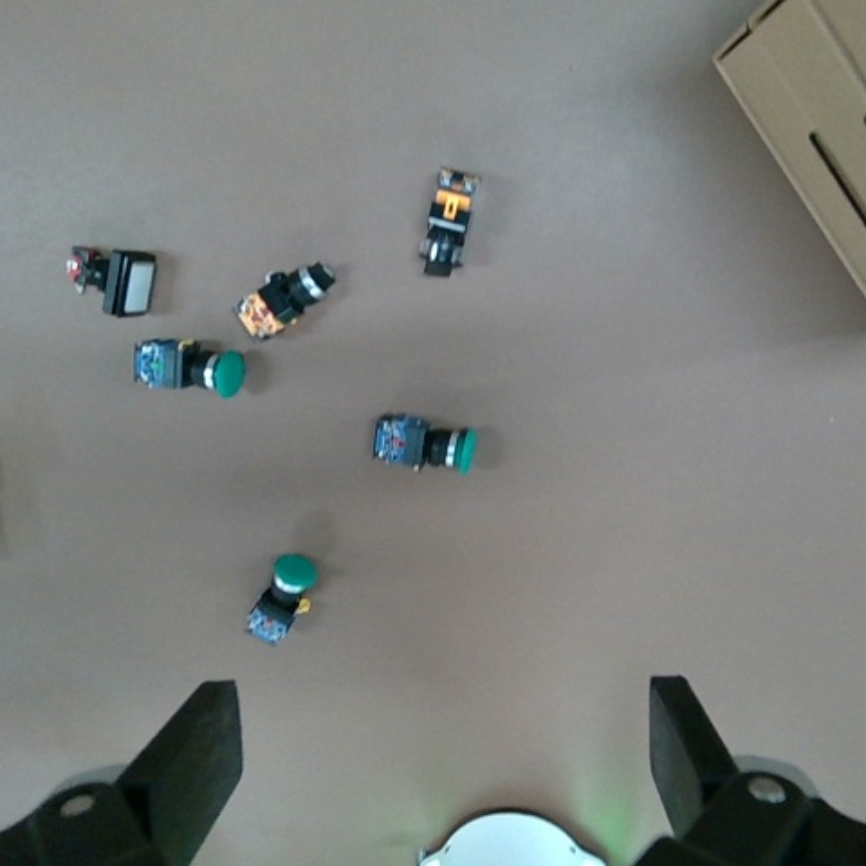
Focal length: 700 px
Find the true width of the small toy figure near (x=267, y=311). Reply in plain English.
The small toy figure near (x=267, y=311) is roughly 3.6 cm across.
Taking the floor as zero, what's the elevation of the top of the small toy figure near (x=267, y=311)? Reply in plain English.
The top of the small toy figure near (x=267, y=311) is 2.6 cm above the floor.
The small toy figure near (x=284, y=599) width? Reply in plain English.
The width of the small toy figure near (x=284, y=599) is 4.1 cm.
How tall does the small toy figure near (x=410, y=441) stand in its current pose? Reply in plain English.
As it sits, the small toy figure near (x=410, y=441) is 3.0 cm tall.
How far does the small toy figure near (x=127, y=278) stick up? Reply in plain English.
The small toy figure near (x=127, y=278) rises 3.1 cm from the floor.
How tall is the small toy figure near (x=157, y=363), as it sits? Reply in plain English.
As it sits, the small toy figure near (x=157, y=363) is 3.1 cm tall.
